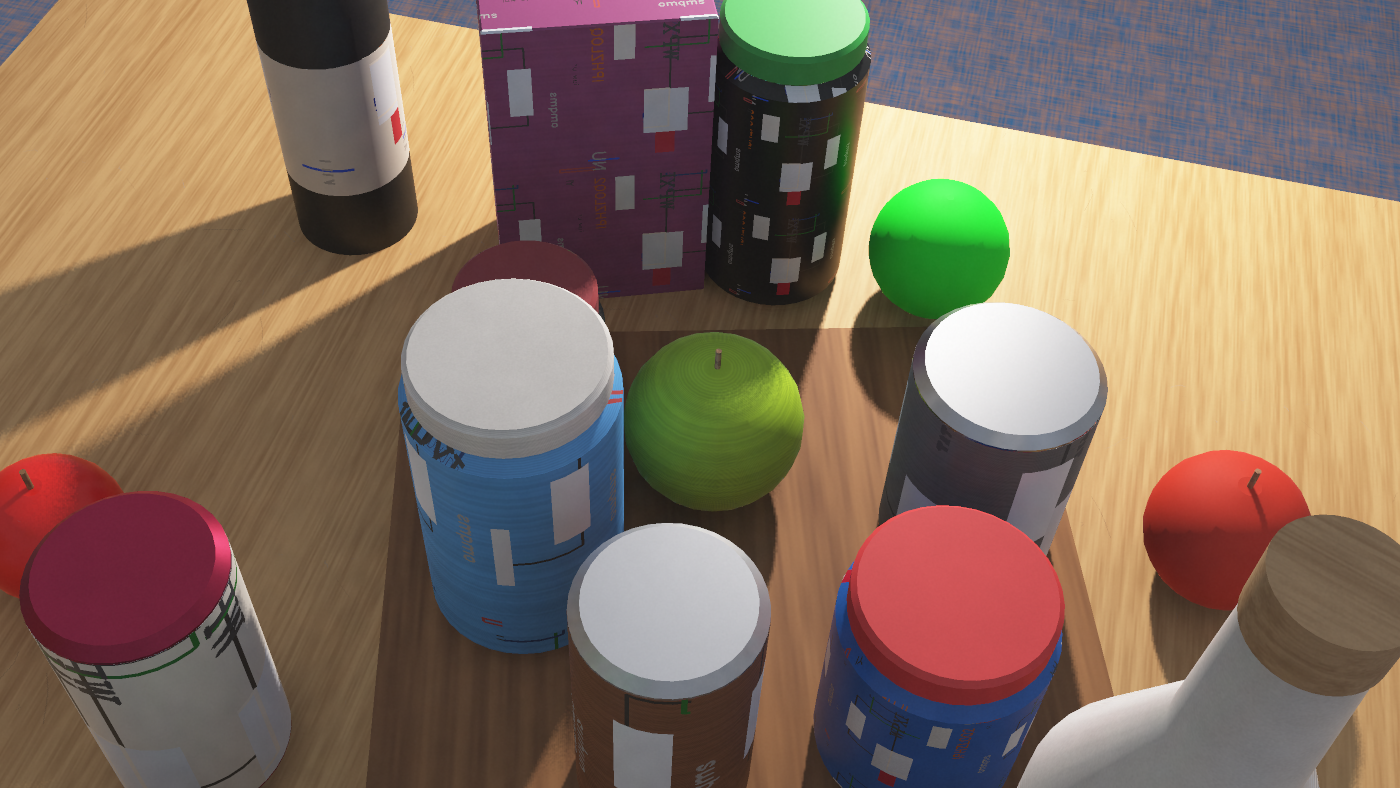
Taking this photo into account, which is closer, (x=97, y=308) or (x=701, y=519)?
(x=701, y=519)

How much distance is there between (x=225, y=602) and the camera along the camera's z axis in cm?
48.3

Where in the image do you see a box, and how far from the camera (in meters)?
(604, 132), 0.648 meters

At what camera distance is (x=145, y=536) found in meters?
0.488

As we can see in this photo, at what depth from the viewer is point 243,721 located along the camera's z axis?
20.64 inches

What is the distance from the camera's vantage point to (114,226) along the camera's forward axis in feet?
2.456

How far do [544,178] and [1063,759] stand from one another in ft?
1.270

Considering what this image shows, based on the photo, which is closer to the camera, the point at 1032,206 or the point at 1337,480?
the point at 1337,480

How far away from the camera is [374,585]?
62.1cm

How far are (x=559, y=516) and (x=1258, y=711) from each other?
28.5 cm

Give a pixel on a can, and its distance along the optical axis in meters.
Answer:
(158, 643), 0.465 meters

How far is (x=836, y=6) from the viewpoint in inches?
25.08

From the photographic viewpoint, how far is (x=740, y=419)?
0.600m

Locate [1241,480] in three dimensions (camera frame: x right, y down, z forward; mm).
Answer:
(216, 35, 595)

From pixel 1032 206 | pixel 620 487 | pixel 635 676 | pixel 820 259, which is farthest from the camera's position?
pixel 1032 206

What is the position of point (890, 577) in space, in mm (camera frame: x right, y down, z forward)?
(65, 62, 505)

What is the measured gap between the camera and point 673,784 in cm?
50.7

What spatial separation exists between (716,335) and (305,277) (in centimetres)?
22.8

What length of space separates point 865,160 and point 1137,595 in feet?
0.943
